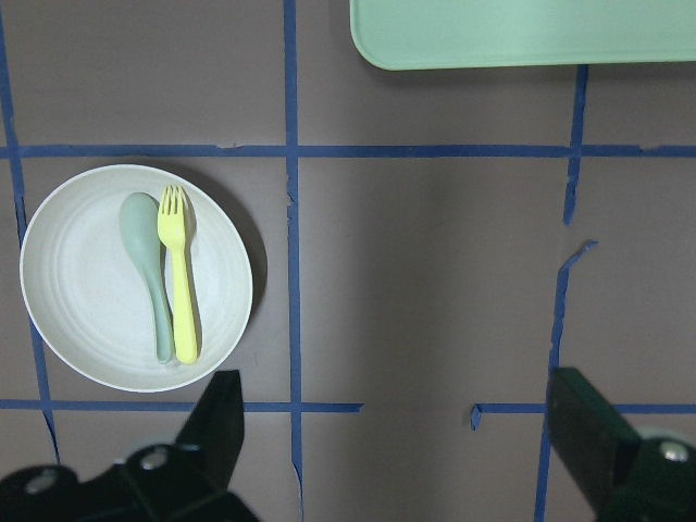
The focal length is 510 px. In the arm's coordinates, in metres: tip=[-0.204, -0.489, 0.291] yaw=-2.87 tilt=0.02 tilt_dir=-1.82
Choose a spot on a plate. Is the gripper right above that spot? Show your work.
Plate: pixel (75, 284)
Spot straight below the gripper: (373, 240)
Error right in the picture ≈ -0.265 m
Error up in the picture ≈ -0.035 m
Picture right, in the arm's axes = (cos(yaw), sin(yaw)) = (cos(-2.87), sin(-2.87)) = (-0.963, -0.268)
Picture up, in the arm's axes = (-sin(yaw), cos(yaw)) = (0.268, -0.963)
Move = error right × picture right + error up × picture up = -0.265 × (-0.963, -0.268) + (-0.035) × (0.268, -0.963) = (0.246, 0.105) m
New position = tip + move = (-0.204, -0.489) + (0.246, 0.105) = (0.042, -0.384) m
Length of the move = √(0.246² + 0.105²) = 0.267 m
Lined up (within 0.02 m)? 0.267 ≥ 0.02, so no
